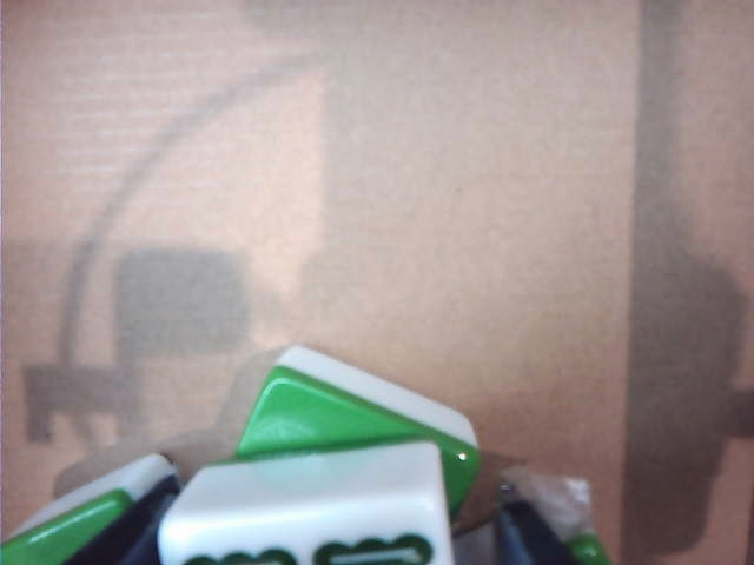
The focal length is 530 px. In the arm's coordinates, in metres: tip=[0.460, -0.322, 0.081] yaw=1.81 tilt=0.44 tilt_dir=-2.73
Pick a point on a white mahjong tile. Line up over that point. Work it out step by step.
White mahjong tile: at (309, 507)
Spot straight below the gripper: (334, 497)
Error right in the image ≈ -0.001 m
Error up in the image ≈ 0.007 m
Image right, in the arm's axes = (cos(yaw), sin(yaw)) = (cos(1.81), sin(1.81)) = (-0.237, 0.972)
Image up, in the arm's axes = (-sin(yaw), cos(yaw)) = (-0.972, -0.237)
Move = error right × image right + error up × image up = -0.001 × (-0.237, 0.972) + 0.007 × (-0.972, -0.237) = (-0.007, -0.003) m
New position = tip + move = (0.460, -0.322) + (-0.007, -0.003) = (0.453, -0.325) m
Distance to move = √((-0.007)² + (-0.003)²) = 0.008 m
Already lined up (within 0.02 m)? 0.008 < 0.02, so yes
